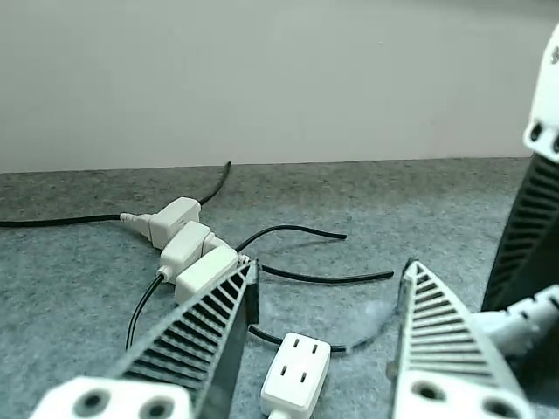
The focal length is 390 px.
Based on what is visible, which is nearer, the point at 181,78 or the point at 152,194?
the point at 152,194

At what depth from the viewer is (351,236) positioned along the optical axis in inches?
14.08

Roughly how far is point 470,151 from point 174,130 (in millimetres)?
467

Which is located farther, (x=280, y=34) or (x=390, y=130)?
(x=390, y=130)

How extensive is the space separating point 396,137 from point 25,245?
1.539 feet

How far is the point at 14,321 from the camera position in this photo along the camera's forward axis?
0.812 feet

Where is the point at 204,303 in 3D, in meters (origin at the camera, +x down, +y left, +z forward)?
(0.025, 0.020, 0.105)

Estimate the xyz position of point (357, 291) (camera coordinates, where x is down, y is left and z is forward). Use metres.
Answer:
(0.062, -0.060, 0.301)

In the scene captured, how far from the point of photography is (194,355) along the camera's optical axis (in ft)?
0.291

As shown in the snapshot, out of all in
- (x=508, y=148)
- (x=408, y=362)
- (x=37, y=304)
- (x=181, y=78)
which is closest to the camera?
(x=408, y=362)

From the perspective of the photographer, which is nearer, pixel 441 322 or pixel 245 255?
pixel 441 322

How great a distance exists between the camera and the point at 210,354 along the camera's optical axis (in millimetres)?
91

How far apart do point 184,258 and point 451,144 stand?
0.495 m

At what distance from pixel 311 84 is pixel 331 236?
0.217m

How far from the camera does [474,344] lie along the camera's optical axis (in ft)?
0.272

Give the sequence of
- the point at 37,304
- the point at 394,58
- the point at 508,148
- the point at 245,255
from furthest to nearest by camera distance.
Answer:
the point at 508,148
the point at 394,58
the point at 245,255
the point at 37,304

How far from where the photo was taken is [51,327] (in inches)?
9.70

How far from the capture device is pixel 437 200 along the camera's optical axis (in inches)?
16.85

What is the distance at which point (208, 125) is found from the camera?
0.462 meters

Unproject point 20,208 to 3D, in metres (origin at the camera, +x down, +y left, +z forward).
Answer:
(-0.002, 0.225, 0.343)

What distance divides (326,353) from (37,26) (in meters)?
0.372

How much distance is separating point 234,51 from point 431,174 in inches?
10.68

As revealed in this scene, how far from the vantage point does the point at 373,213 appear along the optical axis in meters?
0.394
